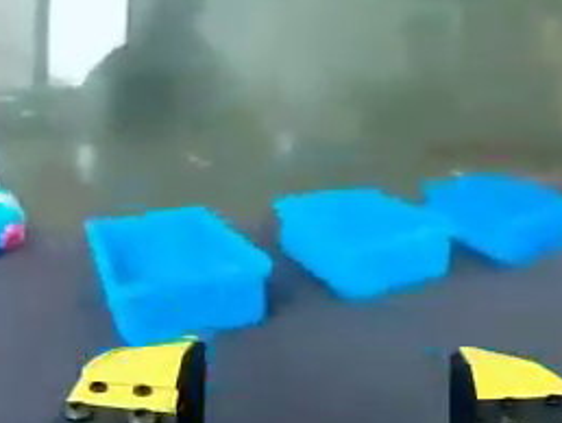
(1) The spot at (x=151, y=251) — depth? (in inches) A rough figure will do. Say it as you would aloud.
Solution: seventeen inches
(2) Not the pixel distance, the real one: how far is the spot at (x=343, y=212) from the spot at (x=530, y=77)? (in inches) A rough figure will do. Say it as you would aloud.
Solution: twenty-two inches
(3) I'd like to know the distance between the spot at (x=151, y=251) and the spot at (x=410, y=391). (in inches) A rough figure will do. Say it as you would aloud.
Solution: eleven inches
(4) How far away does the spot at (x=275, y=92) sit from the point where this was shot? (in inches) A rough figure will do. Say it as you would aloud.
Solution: twenty-four inches
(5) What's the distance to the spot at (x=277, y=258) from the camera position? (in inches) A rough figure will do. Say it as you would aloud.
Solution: nineteen inches
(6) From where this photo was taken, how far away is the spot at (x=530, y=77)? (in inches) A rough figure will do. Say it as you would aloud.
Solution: thirty-one inches
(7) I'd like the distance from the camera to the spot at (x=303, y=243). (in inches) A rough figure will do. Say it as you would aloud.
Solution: seventeen inches
